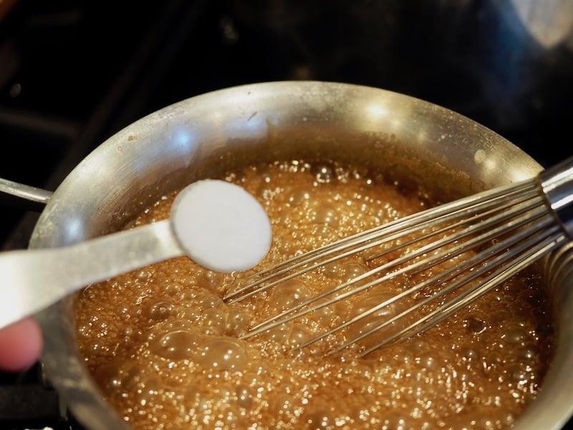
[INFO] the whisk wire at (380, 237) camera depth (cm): 33.0
